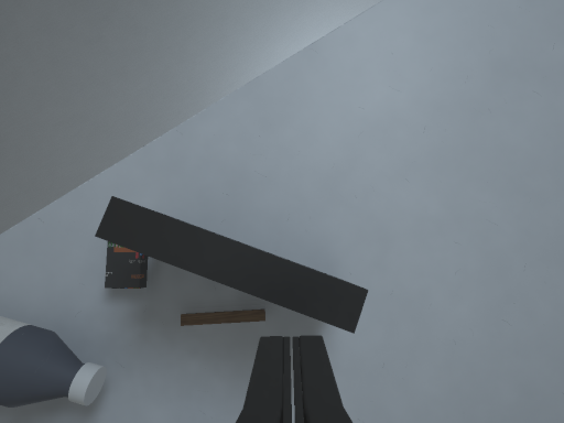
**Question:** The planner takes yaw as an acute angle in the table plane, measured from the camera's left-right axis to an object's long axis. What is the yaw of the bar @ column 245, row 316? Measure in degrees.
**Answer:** 3°

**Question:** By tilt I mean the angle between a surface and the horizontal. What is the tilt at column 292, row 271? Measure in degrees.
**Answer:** 0°

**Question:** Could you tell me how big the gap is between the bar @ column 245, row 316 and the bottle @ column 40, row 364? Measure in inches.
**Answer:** 2.7 inches

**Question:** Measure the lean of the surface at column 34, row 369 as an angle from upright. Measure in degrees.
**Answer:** 57°

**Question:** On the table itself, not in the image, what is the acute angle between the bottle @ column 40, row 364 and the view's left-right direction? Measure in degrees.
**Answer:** 15°

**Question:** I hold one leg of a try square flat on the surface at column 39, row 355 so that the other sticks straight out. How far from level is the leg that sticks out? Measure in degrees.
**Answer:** 38°

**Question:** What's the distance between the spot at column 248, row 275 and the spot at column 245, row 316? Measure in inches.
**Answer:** 4.6 inches

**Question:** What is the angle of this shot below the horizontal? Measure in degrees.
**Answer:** 83°

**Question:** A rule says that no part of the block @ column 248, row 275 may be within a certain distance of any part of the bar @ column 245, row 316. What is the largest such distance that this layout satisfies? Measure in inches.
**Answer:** 0.9 inches

